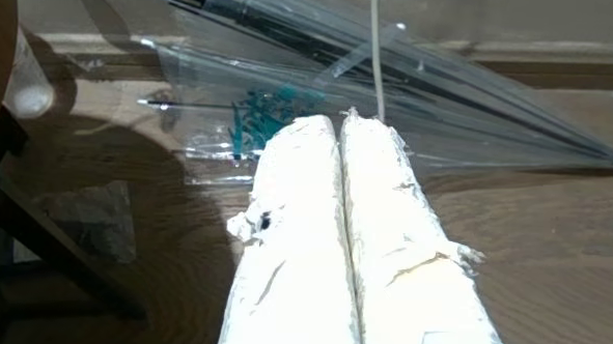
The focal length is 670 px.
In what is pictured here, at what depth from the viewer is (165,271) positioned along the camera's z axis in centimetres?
73.0

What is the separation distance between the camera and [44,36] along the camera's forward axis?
803 mm

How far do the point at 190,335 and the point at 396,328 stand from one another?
656 mm

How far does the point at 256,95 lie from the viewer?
736 millimetres

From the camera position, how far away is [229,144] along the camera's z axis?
0.765 meters

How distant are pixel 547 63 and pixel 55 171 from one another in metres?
0.587

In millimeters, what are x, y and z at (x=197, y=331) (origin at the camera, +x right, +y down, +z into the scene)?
(-117, 170, 709)

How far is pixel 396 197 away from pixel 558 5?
70.4cm

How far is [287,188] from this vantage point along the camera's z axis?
10.1 cm

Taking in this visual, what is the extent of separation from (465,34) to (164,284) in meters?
0.446

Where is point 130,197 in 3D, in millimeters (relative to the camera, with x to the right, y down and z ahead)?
(-203, 29, 761)

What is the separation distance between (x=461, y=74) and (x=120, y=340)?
0.461 meters

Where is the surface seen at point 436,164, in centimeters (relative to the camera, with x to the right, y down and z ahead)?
(14.3, -0.8, 76.0)

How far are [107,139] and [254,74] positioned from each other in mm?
205

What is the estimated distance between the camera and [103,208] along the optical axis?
0.756m

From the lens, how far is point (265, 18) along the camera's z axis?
0.683 m

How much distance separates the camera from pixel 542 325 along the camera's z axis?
2.297 feet

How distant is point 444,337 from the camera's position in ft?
0.273
